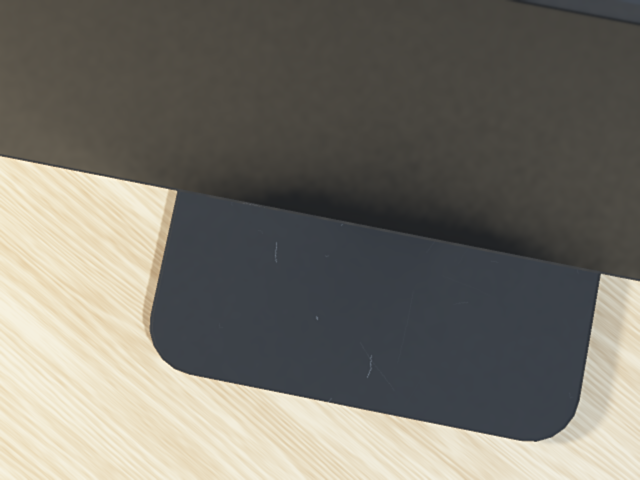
Input: how far away is pixel (341,203) from the camera in this shot
[cm]
Output: 44.0 centimetres.
Input: I'd like to know the distance between the monitor at (366,150) and pixel (609,215). [cm]
Output: roughly 8.5 centimetres
Input: Next: depth of pixel (225,366) minus depth of the monitor at (366,150). [cm]
Output: My estimate is 22.2 centimetres.
